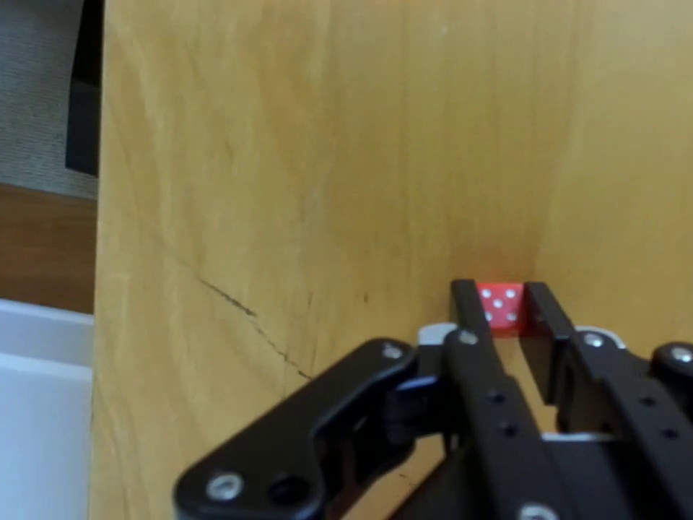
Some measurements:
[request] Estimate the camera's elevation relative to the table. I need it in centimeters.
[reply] 17.4
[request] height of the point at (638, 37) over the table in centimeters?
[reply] 0.0
